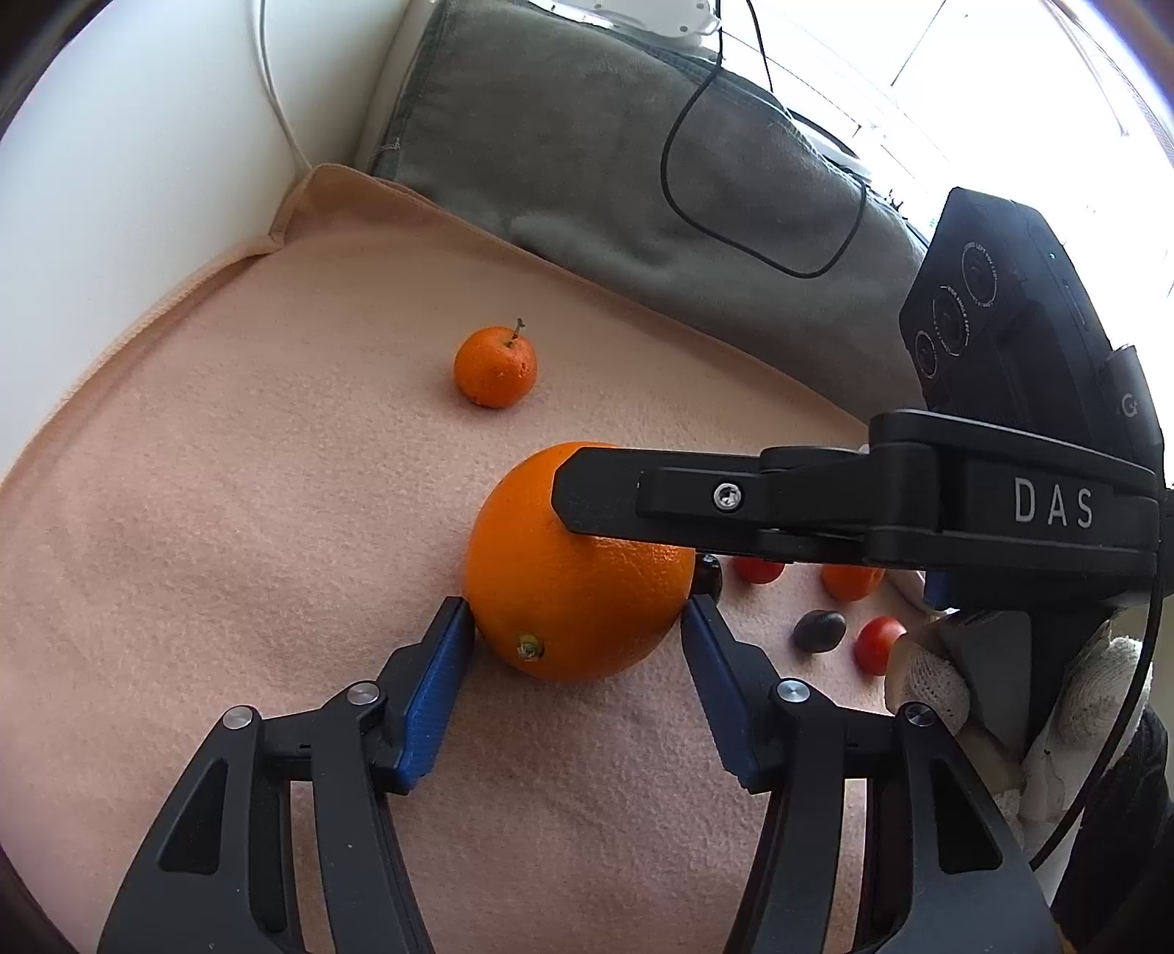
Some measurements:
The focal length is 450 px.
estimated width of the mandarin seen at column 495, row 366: 4 centimeters
